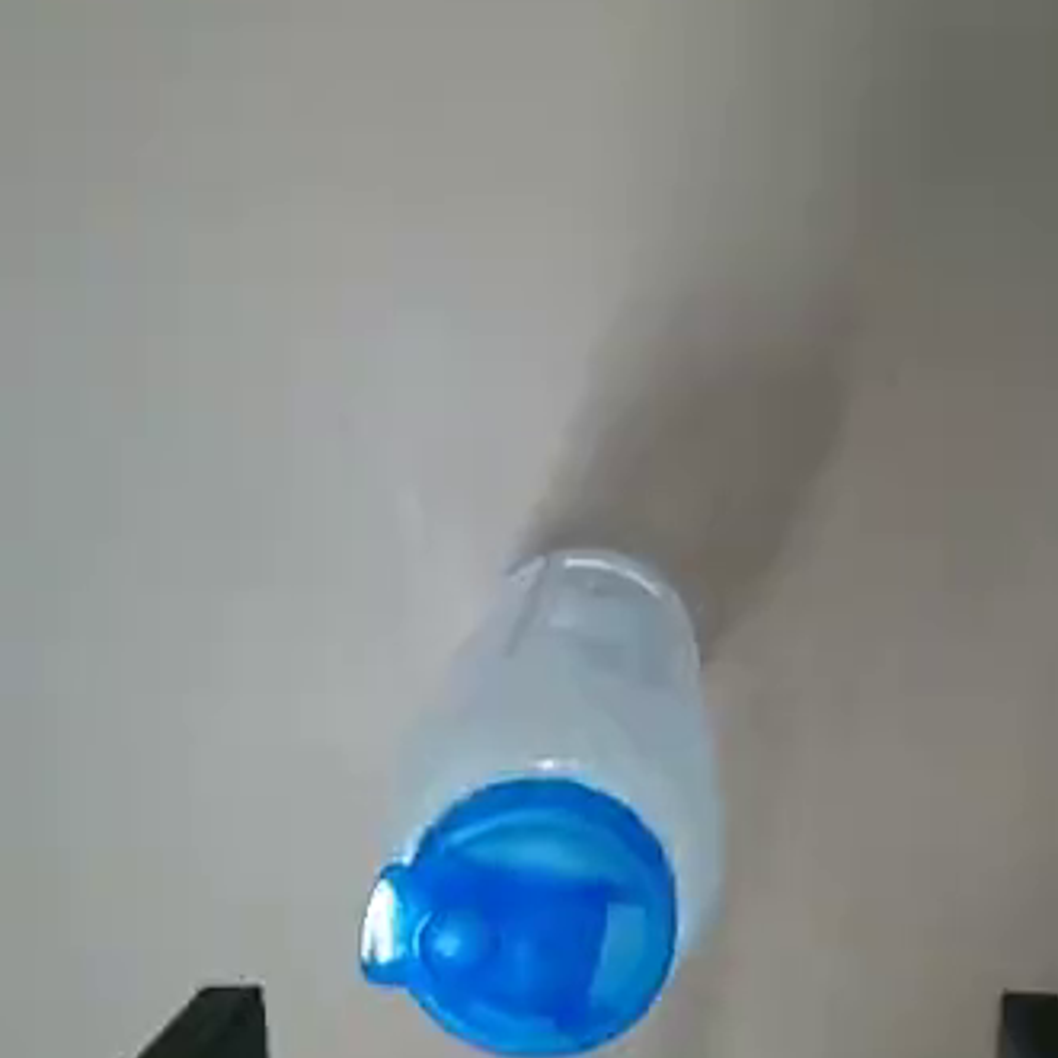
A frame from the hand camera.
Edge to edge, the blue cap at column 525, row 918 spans 63 mm.
